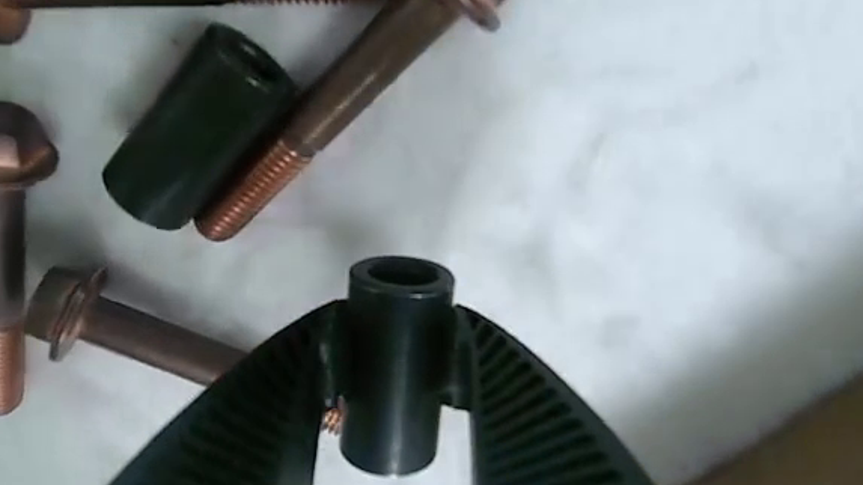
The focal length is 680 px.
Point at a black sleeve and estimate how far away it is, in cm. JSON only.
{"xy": [398, 372], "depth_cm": 11.9}
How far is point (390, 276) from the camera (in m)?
0.128
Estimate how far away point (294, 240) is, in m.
0.143
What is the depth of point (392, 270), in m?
0.128
